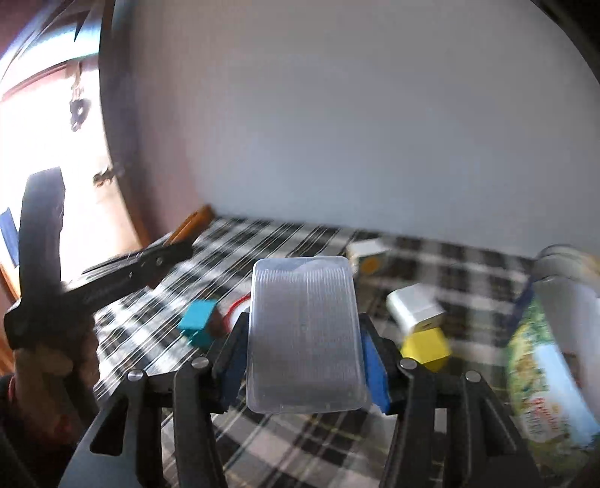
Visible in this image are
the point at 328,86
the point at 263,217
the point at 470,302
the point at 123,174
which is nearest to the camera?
the point at 470,302

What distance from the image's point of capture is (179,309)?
24.6 centimetres

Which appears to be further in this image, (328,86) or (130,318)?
(328,86)

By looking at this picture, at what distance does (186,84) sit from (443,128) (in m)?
0.531

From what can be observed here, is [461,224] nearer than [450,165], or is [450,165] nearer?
[450,165]

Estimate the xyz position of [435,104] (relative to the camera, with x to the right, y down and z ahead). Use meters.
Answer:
(0.168, -0.193, 0.205)

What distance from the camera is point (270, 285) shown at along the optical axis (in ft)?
0.372

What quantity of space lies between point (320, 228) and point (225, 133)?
0.903 feet

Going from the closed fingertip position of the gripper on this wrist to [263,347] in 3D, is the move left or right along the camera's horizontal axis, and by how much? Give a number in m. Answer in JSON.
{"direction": "left", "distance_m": 0.019}

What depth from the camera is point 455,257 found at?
0.257 metres

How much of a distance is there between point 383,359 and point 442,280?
0.196 m

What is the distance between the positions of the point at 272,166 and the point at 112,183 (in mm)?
568

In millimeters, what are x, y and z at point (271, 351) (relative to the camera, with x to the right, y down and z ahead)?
(-14, 41, 96)

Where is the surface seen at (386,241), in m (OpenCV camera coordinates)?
(0.121, -0.025, 0.315)

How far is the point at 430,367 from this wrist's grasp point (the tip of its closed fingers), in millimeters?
99

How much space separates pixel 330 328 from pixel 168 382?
73 millimetres

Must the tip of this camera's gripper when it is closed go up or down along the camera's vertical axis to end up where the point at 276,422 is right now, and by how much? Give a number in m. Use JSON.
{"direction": "down", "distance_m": 0.077}

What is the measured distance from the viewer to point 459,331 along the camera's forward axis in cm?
16.6

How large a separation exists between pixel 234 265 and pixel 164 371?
179mm

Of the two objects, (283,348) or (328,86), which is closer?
(283,348)

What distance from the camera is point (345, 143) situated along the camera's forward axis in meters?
0.300

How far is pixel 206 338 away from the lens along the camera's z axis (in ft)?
0.630

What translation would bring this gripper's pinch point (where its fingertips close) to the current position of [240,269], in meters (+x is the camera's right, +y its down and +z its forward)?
(-0.084, -0.021, 0.176)

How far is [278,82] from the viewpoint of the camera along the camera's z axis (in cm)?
29.1

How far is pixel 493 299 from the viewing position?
0.600ft

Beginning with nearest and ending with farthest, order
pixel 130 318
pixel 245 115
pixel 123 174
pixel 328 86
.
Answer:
pixel 130 318 → pixel 328 86 → pixel 245 115 → pixel 123 174

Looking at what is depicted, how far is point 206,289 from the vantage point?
0.906 feet
